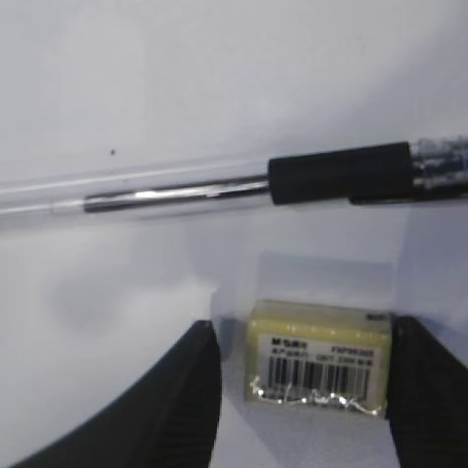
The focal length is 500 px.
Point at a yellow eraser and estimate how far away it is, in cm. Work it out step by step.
Pixel: (319, 359)
Edge pixels: (245, 348), (389, 365)
Size in pixels = sqrt((389 - 245)^2 + (365 - 348)^2) = 145 px
Actual size ≈ 3.1 cm
Depth = focal length * actual size / size in pixels = 500 * 3.1 / 145 = 10.7 cm
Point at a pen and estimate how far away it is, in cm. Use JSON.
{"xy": [334, 177], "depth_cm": 10.1}
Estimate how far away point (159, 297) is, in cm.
12.0
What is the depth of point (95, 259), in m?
0.120
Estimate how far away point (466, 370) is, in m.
0.091
